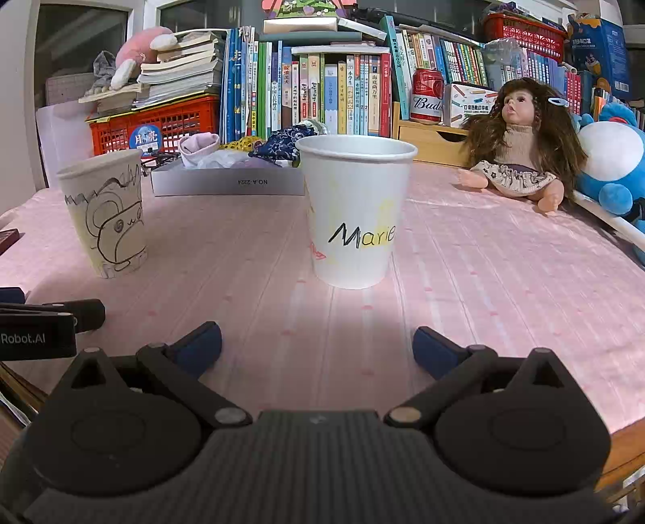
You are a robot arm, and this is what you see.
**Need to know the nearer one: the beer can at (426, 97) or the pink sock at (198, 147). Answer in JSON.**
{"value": "pink sock"}

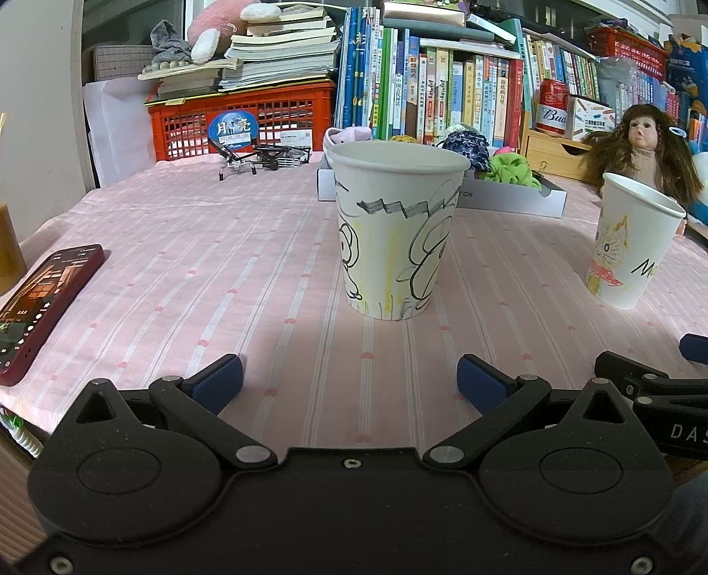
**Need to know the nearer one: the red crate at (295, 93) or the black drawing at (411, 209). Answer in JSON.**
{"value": "black drawing"}

